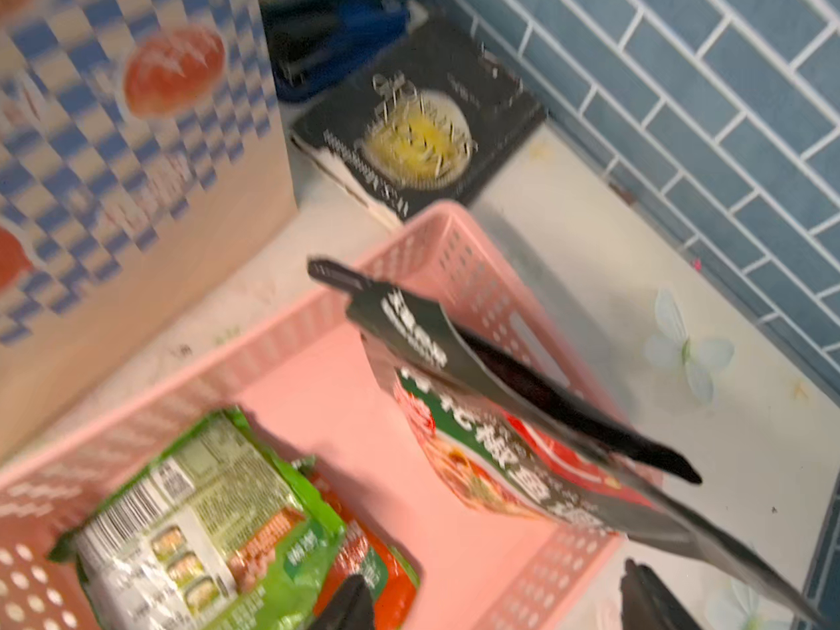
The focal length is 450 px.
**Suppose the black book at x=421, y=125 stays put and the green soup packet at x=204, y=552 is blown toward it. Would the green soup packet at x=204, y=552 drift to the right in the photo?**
Yes

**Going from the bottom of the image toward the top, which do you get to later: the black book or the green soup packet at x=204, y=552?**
The black book

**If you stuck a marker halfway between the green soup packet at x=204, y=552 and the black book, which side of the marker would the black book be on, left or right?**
Right

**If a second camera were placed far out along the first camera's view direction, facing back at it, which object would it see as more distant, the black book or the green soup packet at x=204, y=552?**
The green soup packet

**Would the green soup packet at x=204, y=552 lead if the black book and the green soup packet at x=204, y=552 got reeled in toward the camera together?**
Yes

